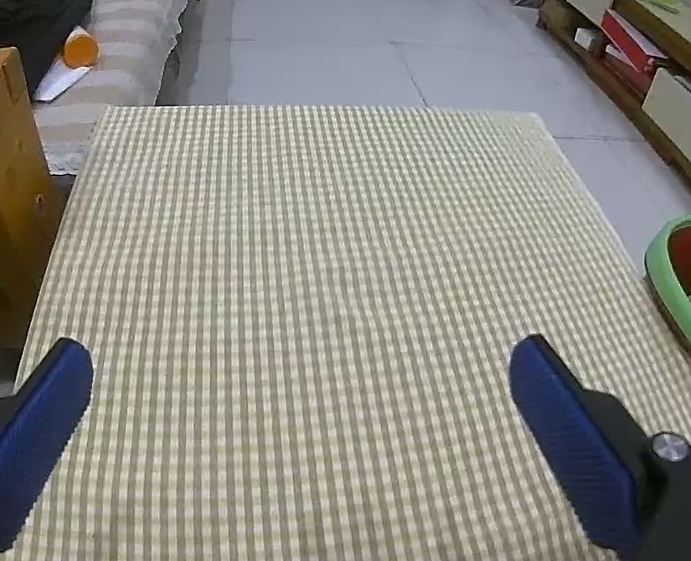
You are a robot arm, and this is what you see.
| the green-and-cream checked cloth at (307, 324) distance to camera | 38 centimetres. |
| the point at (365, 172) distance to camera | 51 centimetres. |
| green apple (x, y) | Not visible. |
